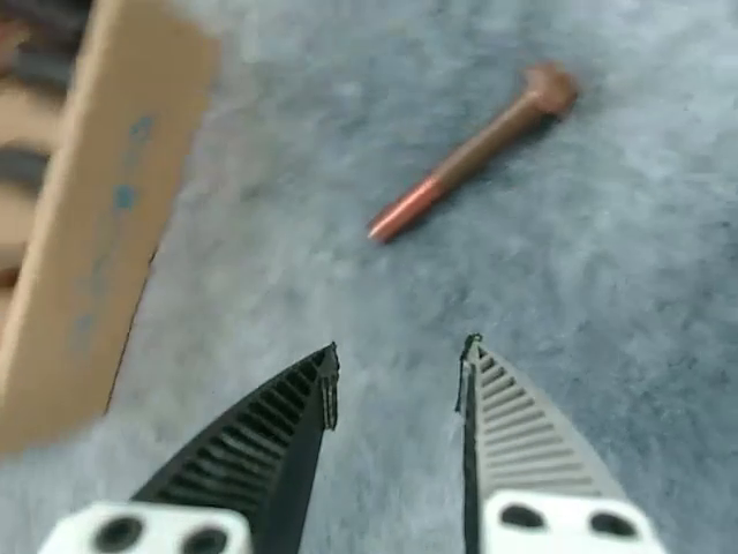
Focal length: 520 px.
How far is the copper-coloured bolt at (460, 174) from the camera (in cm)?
15.6
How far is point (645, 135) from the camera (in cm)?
15.4
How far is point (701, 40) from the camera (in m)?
0.149
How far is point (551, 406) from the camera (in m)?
0.100
